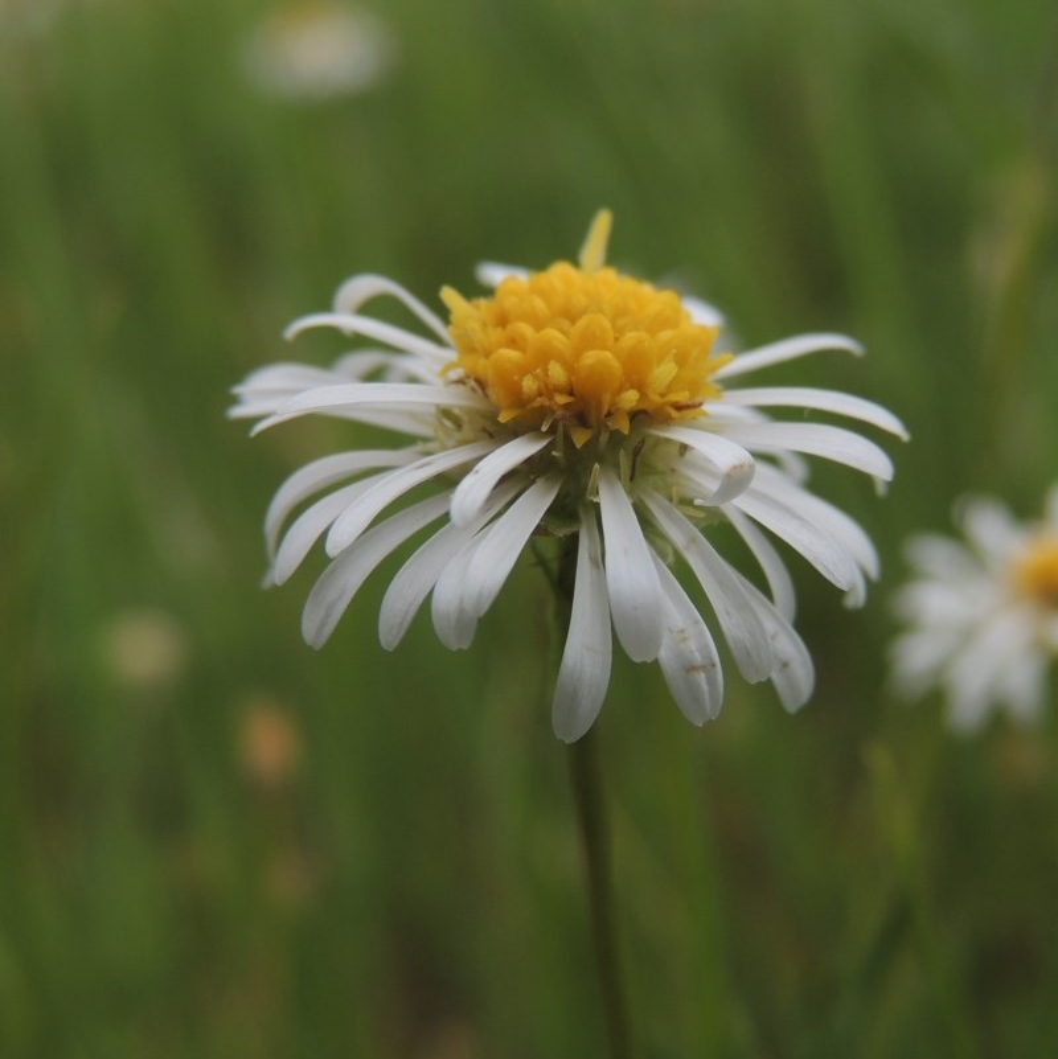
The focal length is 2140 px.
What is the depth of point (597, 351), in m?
0.077
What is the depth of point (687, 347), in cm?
7.9
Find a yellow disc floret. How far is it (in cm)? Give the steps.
Pixel: (582, 347)
Endpoints: (450, 331), (725, 362)
Size in pixels = √((725 − 450)² + (362 − 331)²) = 277 px
True size ≈ 1.0 cm
Depth = focal length × true size / size in pixels = 2140 × 1.0 / 277 = 7.7 cm
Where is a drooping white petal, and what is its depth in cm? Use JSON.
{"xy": [372, 398], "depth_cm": 7.5}
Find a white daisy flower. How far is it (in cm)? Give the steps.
Pixel: (570, 471)
Endpoints: (237, 402), (866, 540)
Size in pixels = √((866 − 237)² + (540 − 402)²) = 644 px
True size ≈ 2.3 cm
Depth = focal length × true size / size in pixels = 2140 × 2.3 / 644 = 7.6 cm
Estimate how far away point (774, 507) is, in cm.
7.5
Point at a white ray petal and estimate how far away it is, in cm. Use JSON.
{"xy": [583, 639], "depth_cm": 7.0}
